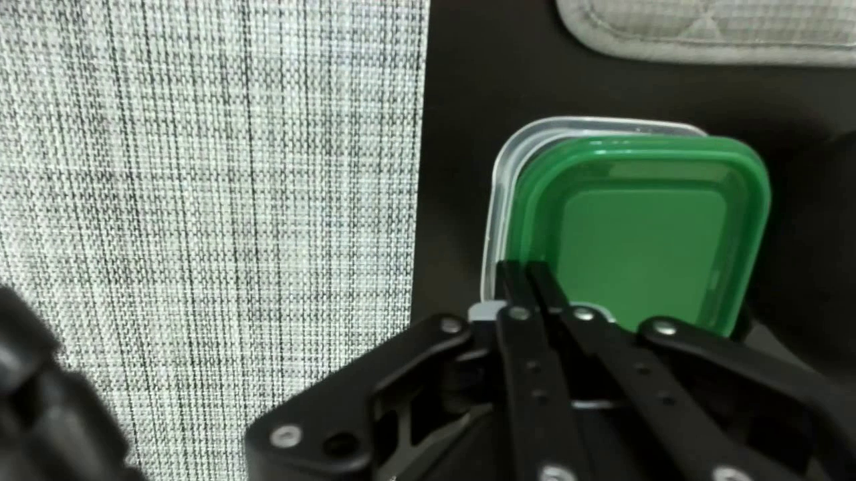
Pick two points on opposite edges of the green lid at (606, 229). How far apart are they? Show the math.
Physical size ≈ 8.4 cm
Edges: (509, 223), (760, 239)
Size in the image = √((760 - 509)² + (239 - 223)²) = 252 px
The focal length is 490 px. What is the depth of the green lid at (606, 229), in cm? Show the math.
Distance from the camera = focal length · physical size / size in the image = 490 · 8.4 / 252 = 16.3 cm
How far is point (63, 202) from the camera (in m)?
0.190
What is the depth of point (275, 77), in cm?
18.2
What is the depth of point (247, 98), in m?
0.184
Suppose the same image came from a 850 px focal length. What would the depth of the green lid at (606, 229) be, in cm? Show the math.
Distance from the camera = focal length · physical size / size in the image = 850 · 8.4 / 252 = 28.3 cm
